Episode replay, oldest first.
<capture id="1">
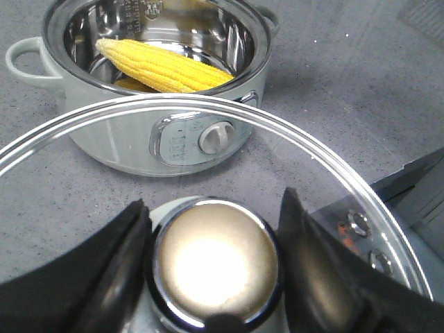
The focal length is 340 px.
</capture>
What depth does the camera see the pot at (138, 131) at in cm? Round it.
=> 32 centimeters from the camera.
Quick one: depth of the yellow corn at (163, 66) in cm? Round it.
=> About 40 centimeters.
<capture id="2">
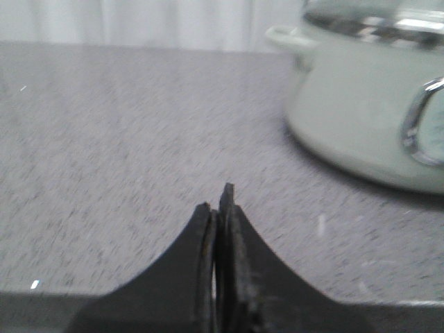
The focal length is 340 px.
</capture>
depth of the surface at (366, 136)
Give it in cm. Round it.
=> That's 29 centimeters.
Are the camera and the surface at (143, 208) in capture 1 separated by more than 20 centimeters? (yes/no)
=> no
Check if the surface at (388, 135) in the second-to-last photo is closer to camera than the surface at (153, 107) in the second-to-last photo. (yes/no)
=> no
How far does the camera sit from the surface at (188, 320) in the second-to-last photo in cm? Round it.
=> The camera is 9 centimeters from the surface at (188, 320) in the second-to-last photo.
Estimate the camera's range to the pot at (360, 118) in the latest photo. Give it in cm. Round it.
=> 28 centimeters or so.
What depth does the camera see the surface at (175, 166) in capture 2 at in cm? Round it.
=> I'd say 34 centimeters.
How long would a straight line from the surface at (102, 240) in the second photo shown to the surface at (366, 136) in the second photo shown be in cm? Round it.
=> Roughly 22 centimeters in a straight line.
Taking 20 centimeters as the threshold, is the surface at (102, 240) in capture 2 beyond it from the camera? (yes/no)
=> yes
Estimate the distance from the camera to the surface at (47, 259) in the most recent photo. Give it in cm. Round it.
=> Depth: 23 centimeters.
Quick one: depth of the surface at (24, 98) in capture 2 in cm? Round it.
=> Its depth is about 48 centimeters.
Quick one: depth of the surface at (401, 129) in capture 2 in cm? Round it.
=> The camera is 27 centimeters from the surface at (401, 129) in capture 2.
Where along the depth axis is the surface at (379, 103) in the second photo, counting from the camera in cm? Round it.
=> 27 centimeters or so.
